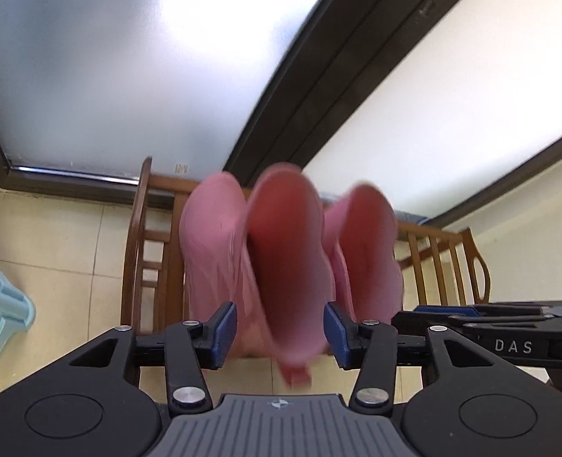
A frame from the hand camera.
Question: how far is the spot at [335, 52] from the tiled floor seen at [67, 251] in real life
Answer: 96.2cm.

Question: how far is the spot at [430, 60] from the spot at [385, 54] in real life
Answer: 12.0cm.

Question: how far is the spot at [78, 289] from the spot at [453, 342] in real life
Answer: 103.1cm.

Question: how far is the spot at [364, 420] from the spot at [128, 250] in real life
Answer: 31.9cm.

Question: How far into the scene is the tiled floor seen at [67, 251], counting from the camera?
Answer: 85.4cm.

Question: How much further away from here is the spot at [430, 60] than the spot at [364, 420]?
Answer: 48.5cm.

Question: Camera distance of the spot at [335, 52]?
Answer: 51.4cm.

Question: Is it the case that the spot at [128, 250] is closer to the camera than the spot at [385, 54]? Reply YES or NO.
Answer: YES.

